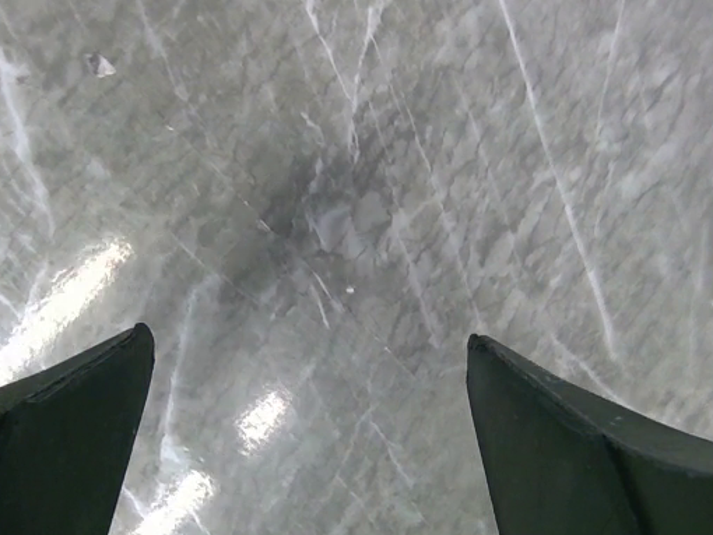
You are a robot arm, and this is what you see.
depth of the spot at x=383, y=479: 29.8 cm
Distance (the spot at x=186, y=298, the spot at x=71, y=204): 6.8 cm
further back: the spot at x=186, y=298 or the spot at x=6, y=439: the spot at x=186, y=298
line length the spot at x=167, y=151 to the spot at x=383, y=479: 20.6 cm
the spot at x=569, y=470 camera depth: 8.6 cm
the spot at x=167, y=151 depth value: 25.8 cm
